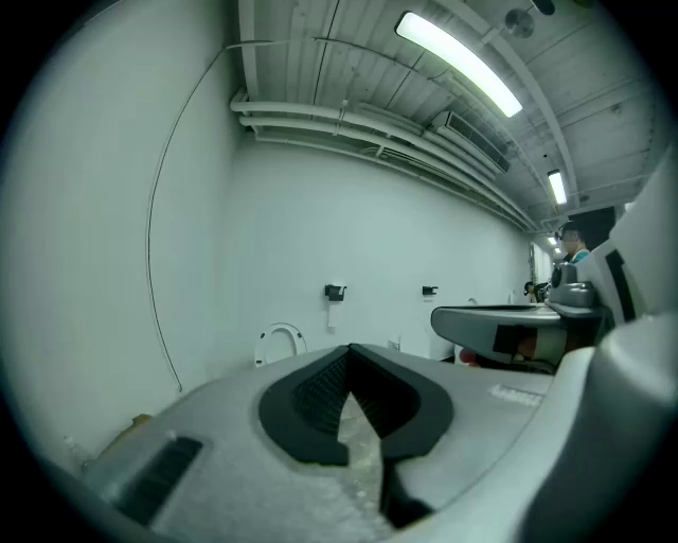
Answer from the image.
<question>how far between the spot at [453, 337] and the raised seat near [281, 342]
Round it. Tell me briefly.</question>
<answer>4 ft or so.</answer>
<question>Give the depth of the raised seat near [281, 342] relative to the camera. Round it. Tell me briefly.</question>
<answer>About 3 ft.</answer>
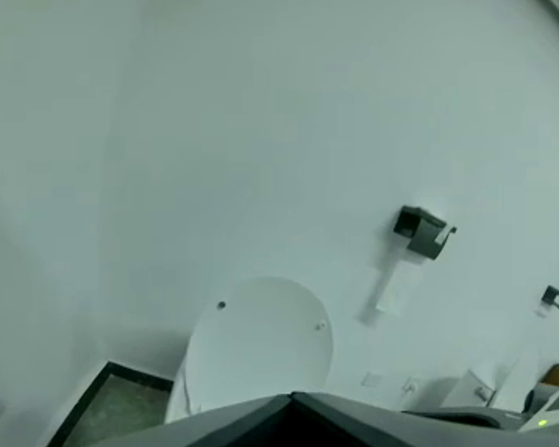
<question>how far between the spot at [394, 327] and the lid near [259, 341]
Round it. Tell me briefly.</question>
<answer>2 ft or so.</answer>
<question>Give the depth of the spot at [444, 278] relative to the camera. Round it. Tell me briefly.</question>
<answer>About 3 ft.</answer>
